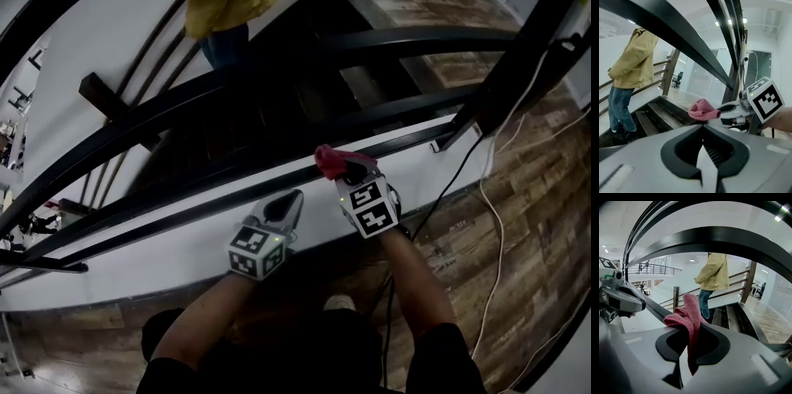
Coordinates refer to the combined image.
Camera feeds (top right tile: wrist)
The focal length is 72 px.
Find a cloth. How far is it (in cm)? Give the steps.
Location: (702, 108)
Opposite edges: (698, 120), (711, 104)
Apparent span = sqrt((711 - 698)**2 + (120 - 104)**2) = 21 px
Physical span ~ 5.4 cm
Distance from the camera = focal length * physical span / apparent span = 72 * 5.4 / 21 = 18.5 cm
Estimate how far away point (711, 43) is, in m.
3.015
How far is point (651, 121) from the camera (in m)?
0.843
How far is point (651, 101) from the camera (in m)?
1.108
